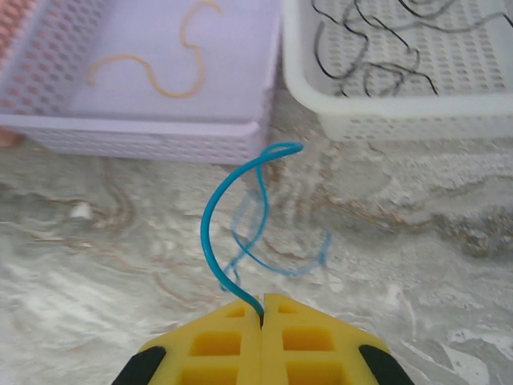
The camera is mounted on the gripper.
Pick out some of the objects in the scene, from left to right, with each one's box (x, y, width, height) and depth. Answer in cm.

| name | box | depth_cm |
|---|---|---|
| white plastic basket | [0, 0, 281, 164] | 32.9 |
| white plastic basket | [284, 0, 229, 140] | 31.9 |

